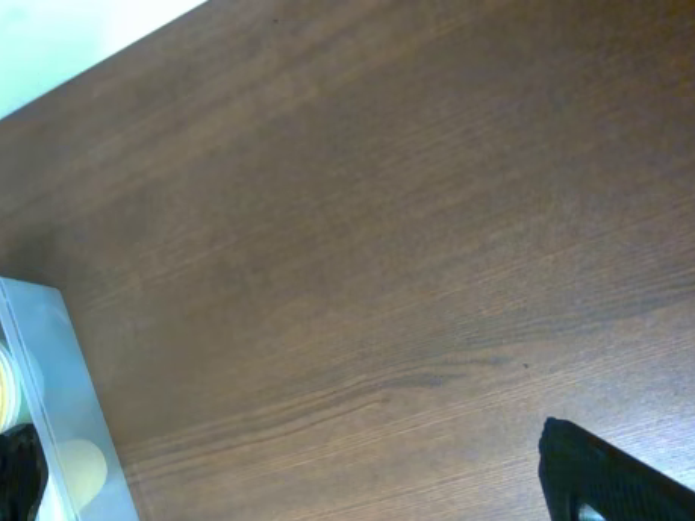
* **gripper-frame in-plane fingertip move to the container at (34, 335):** 218 millimetres left; 158 millimetres down
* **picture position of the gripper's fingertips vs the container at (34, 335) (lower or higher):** lower
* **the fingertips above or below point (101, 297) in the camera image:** below
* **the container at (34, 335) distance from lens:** 429 millimetres
